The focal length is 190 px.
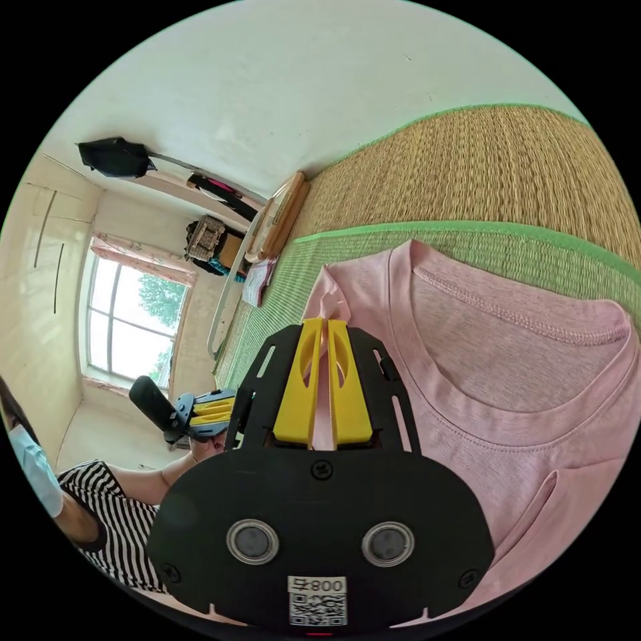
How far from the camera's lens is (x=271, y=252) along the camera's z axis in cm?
50.4

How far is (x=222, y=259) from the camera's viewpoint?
189.3 centimetres

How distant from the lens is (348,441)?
2.29 inches

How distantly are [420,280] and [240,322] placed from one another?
67.9 cm

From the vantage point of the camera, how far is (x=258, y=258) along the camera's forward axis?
506mm

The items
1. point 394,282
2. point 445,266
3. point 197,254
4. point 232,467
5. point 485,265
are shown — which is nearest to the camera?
point 232,467

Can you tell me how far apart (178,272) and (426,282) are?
9.800ft

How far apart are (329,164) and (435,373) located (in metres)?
0.576

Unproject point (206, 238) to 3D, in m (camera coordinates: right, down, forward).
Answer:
(-1.200, -0.911, 1.612)

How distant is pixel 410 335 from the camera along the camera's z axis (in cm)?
15.0

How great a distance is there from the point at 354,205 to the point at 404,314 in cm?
22.6

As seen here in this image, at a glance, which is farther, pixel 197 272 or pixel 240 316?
pixel 197 272

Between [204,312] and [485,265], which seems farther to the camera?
[204,312]

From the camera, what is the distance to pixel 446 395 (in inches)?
4.48

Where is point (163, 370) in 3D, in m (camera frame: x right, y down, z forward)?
(-2.834, 0.805, 2.571)

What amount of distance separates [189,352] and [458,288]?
344.1 centimetres

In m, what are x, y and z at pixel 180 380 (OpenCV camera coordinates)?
(-2.485, 0.981, 2.655)

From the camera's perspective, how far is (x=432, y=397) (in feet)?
0.400

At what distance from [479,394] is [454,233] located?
0.453ft

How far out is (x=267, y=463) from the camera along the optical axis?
4.5cm

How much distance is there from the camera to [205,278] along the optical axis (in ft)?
7.756

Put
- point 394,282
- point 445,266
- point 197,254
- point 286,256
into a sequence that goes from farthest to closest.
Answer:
point 197,254, point 286,256, point 394,282, point 445,266

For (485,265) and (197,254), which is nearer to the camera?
(485,265)
